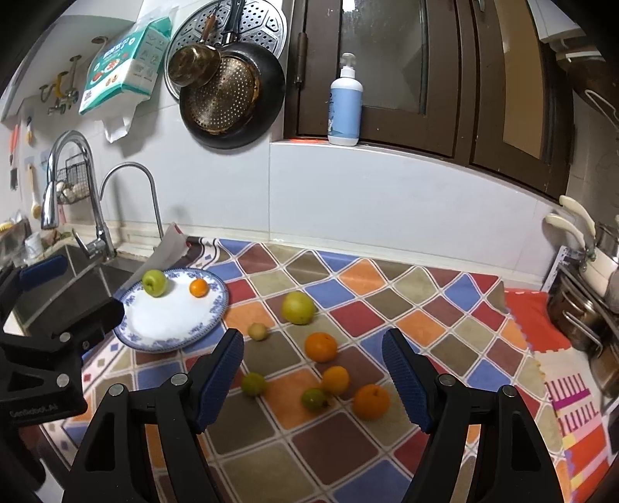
<question>Told to pick the object farther right in the photo, which should the robot choose: the yellow-green apple seen at 296,307 or the green apple seen at 154,282?</question>
<answer>the yellow-green apple</answer>
<question>From the camera's view, which side of the yellow-green apple seen at 296,307 should I push, left or right, to slide it away from the small orange seen at 199,287?</question>
<answer>left</answer>
